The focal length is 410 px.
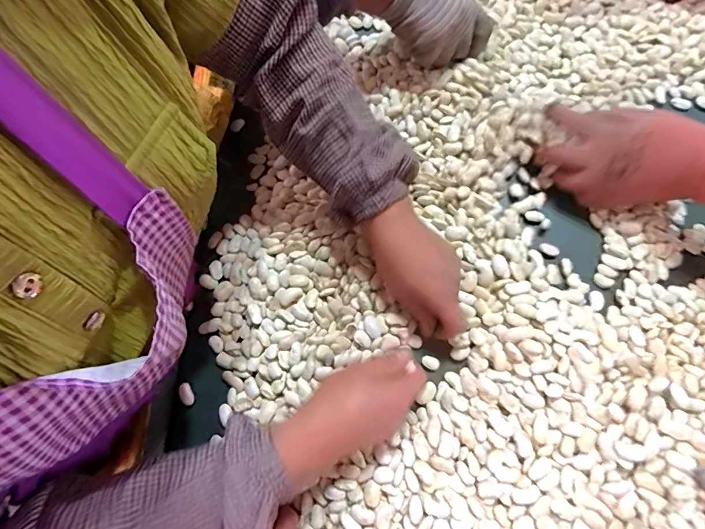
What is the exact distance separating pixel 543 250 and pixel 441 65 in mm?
256

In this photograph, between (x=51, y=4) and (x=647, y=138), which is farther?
(x=647, y=138)

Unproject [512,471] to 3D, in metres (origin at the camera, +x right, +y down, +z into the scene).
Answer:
(0.134, 0.173, 0.346)

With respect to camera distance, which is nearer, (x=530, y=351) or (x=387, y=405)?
(x=387, y=405)

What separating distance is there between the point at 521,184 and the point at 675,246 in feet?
0.549

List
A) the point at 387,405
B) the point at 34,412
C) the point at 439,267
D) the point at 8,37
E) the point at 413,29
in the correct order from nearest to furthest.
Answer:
1. the point at 8,37
2. the point at 34,412
3. the point at 387,405
4. the point at 439,267
5. the point at 413,29

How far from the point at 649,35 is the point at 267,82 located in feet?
1.630

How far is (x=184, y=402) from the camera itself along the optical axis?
39.4 cm

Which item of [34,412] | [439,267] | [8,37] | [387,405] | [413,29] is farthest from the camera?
[413,29]

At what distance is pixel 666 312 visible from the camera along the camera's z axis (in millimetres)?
402

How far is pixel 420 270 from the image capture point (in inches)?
14.09

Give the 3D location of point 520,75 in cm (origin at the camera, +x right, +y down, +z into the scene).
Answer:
(20.4, -22.9, 50.2)

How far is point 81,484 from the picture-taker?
0.990 ft

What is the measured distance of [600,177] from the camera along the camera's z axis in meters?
0.417

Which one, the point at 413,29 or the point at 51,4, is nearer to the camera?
the point at 51,4

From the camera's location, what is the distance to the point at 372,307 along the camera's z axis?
1.316 feet

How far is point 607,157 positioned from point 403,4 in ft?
0.851

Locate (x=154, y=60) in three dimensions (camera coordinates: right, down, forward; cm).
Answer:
(-10.9, -11.3, 22.9)

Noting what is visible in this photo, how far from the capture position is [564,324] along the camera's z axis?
1.276 feet

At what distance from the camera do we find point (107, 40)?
20.7 cm

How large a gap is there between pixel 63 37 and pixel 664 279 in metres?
0.522

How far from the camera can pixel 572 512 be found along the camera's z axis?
334 millimetres

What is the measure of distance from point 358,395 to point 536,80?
0.433 meters
